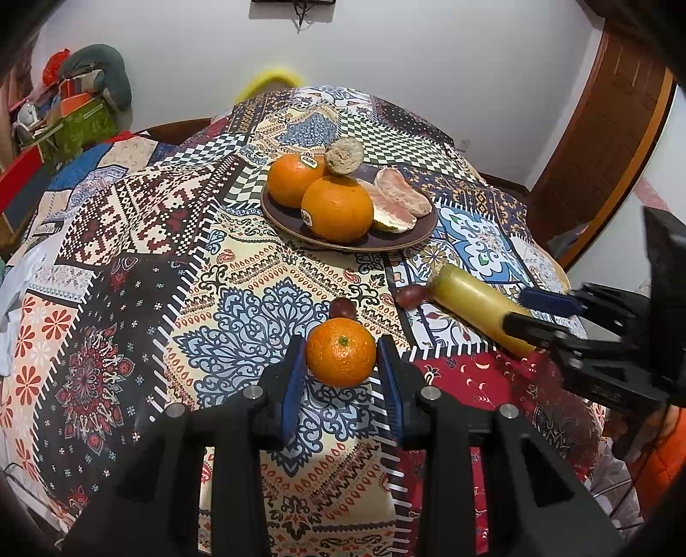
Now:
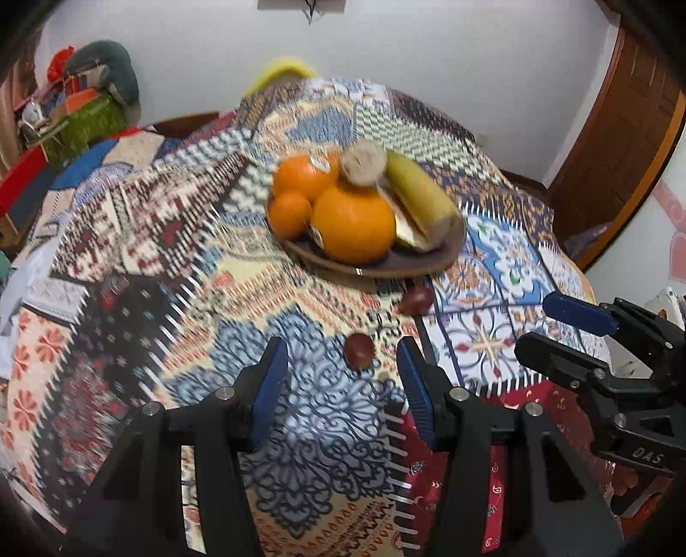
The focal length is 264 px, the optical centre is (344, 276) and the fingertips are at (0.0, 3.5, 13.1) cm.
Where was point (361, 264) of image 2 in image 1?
[343, 242]
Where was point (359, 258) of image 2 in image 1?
[342, 237]
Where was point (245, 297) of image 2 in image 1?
[245, 271]
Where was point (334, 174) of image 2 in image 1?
[321, 169]
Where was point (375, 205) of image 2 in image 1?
[355, 192]
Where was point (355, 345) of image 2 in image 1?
[339, 306]
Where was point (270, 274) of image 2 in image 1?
[266, 254]
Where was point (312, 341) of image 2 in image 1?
[302, 306]
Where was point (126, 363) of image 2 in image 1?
[138, 325]
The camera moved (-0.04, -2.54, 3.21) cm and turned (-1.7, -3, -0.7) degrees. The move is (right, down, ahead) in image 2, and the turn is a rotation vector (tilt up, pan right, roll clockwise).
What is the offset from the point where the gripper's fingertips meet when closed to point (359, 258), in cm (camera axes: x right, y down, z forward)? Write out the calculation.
Match in image 1: (342, 237)
Lens distortion: small
Without the rotation = (342, 237) rotated by (1.7, 3, 0.7) degrees = (356, 229)
Disparity in y = 229 − 258 = -29 px
Pixels from centre = 229 − 276 = -47 px
Depth = (focal length × move down − pixels from centre × move ahead) ÷ disparity = (264 × (-2.54) − (-47) × 3.21) ÷ (-29) = (-670.56 − (-150.87)) ÷ (-29) = -519.69 ÷ (-29) = 17.9 cm
Right of the camera = (x − centre x) × depth ÷ focal length = (359 − 344) × 17.9 ÷ 264 = 1.0 cm
Down from the camera = (y − centre y) × depth ÷ focal length = (258 − 276) × 17.9 ÷ 264 = -1.2 cm
Offset = (right, down, depth) − fingertips = (1.0, -1.2, 17.9) − (0.0, 3.5, 13.1) = (1.0, -4.7, 4.8) cm
If I closed now, would that point be between the fingertips? no
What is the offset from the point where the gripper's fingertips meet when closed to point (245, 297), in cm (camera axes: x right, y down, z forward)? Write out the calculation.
Match in image 1: (245, 271)
Lens distortion: small
Without the rotation = (245, 271) rotated by (1.7, 3, 0.7) degrees = (260, 262)
Disparity in y = 262 − 297 = -35 px
Pixels from centre = 262 − 276 = -14 px
Depth = (focal length × move down − pixels from centre × move ahead) ÷ disparity = (264 × (-2.54) − (-14) × 3.21) ÷ (-35) = (-670.56 − (-44.94)) ÷ (-35) = -625.62 ÷ (-35) = 17.9 cm
Right of the camera ≈ -7.0 cm
Down from the camera ≈ 1.5 cm
Offset = (right, down, depth) − fingertips = (-7.0, 1.5, 17.9) − (0.0, 3.5, 13.1) = (-7.0, -2.0, 4.8) cm
If I closed now, would that point be between the fingertips? no
